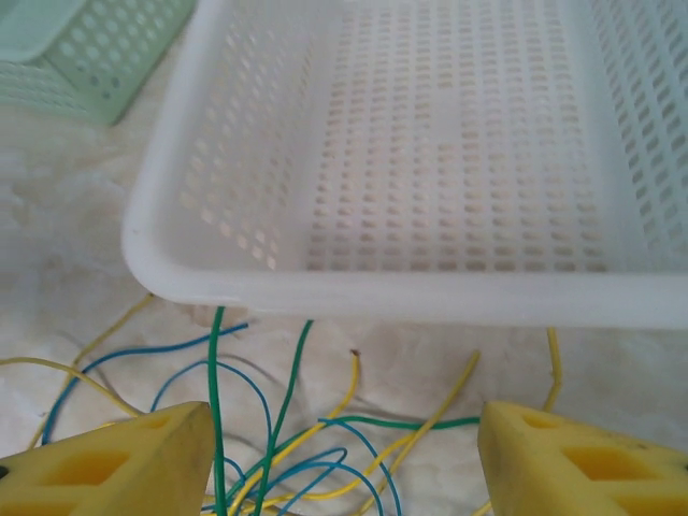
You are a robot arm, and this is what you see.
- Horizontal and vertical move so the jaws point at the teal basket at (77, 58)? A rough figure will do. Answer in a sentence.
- The planar move that aligns the end effector with the teal basket at (77, 58) is 0.20 m to the left and 0.07 m up.
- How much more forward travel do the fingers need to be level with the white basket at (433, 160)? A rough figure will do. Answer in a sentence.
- The white basket at (433, 160) lies ahead of the gripper tips, along the gripper axis, by 0.21 m.
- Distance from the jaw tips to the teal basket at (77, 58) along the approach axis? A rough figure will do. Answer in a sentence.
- To be level with the teal basket at (77, 58), the gripper must still advance 0.28 m.
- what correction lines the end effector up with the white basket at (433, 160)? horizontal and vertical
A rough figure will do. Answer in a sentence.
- Lining the jaws up with the white basket at (433, 160) requires a translation of 0.06 m to the right and 0.01 m up.
